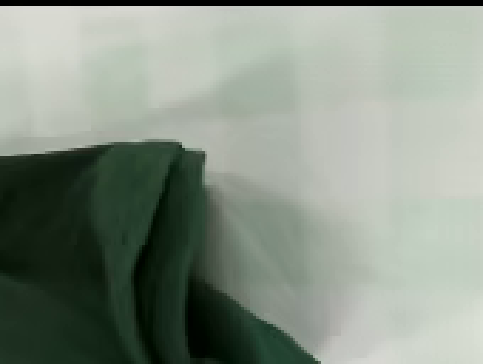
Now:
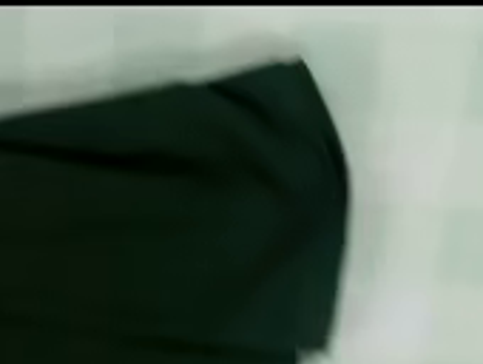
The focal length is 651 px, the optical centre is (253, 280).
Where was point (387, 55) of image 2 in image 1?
out of view
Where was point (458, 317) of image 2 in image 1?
out of view
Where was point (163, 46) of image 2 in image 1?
out of view
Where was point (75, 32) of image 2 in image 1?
out of view
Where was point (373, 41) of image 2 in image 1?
out of view
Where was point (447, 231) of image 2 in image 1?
out of view
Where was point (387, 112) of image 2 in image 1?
out of view
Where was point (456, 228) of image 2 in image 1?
out of view
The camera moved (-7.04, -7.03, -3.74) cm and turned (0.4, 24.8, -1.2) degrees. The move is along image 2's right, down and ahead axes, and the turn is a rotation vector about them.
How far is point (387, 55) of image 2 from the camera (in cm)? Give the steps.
In image 1: out of view, so can't triangulate
Depth by eye ≈ 29.3 cm
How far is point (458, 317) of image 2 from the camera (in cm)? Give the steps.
In image 1: out of view, so can't triangulate
Depth by eye ≈ 31.6 cm
